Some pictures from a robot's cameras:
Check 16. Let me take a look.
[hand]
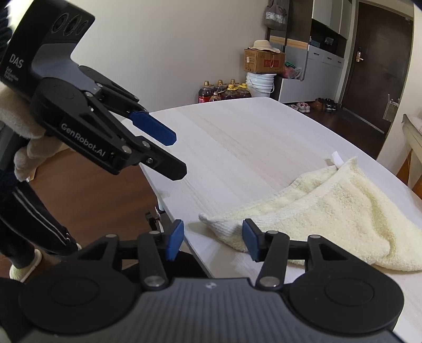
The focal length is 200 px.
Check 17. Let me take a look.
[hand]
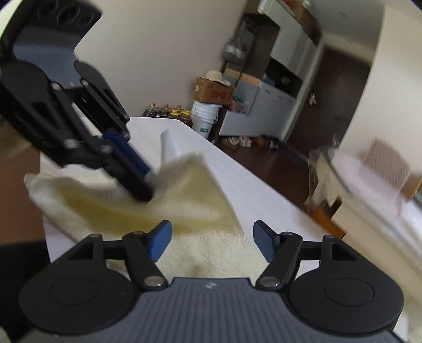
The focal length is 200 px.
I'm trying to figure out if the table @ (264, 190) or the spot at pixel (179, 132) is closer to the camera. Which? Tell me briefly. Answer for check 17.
That's the table @ (264, 190).
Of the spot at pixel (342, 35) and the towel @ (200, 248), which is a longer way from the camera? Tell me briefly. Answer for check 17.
Looks like the spot at pixel (342, 35).
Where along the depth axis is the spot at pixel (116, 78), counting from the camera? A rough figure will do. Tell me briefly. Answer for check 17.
It's 1.4 metres away.
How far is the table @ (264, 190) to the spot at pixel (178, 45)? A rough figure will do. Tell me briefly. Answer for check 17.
I'd say 1.8 metres.
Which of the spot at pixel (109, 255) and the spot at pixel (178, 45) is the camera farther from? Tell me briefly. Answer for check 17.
The spot at pixel (178, 45) is further.
